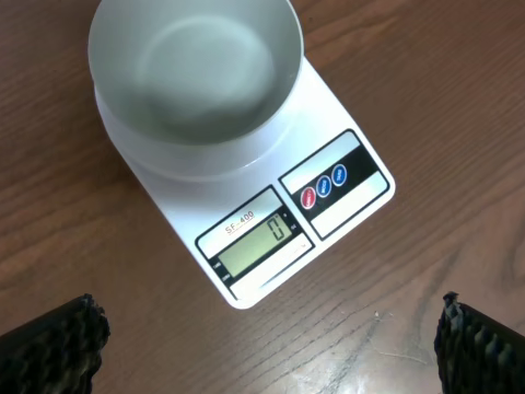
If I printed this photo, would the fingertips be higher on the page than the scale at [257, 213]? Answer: No.
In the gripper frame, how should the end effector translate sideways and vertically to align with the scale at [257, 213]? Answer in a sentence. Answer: The sideways and vertical offset from the gripper's axis to the scale at [257, 213] is 11 millimeters left and 49 millimeters down.
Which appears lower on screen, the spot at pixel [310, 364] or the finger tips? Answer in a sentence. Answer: In the image, the spot at pixel [310, 364] appears lower than the finger tips.
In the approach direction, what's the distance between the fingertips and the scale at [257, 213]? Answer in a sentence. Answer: Projected onto the approach axis, the distance from the fingertips to the scale comes to 149 millimeters.
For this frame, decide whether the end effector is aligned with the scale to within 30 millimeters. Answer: no
